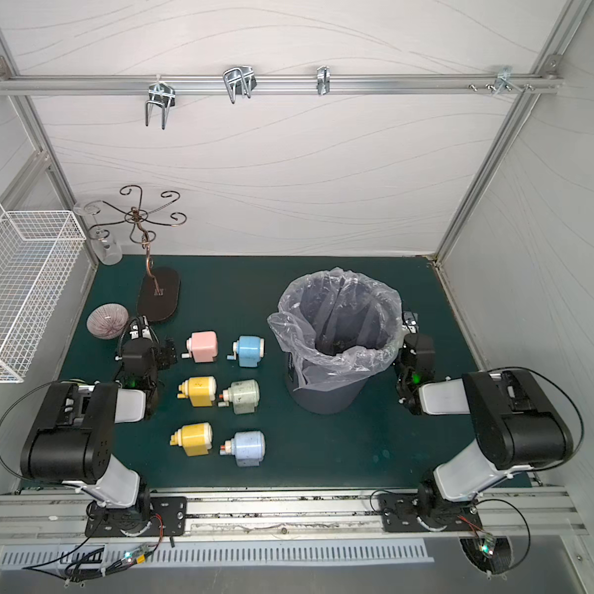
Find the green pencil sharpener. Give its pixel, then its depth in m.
(244, 396), 0.834 m
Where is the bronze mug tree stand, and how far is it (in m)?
(159, 292), 1.115 m
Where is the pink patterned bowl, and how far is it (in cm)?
(105, 321), 105.1 cm
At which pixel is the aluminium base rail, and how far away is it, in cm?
(8, 519), 76.0 cm
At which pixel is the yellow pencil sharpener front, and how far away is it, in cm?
(196, 439), 78.1 cm
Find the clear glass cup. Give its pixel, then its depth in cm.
(108, 249), 100.4 cm
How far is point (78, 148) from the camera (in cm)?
97.3
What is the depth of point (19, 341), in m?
0.600
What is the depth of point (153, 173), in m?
1.030
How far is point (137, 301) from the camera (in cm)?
109.6
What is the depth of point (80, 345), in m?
1.024
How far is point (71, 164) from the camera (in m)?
0.994
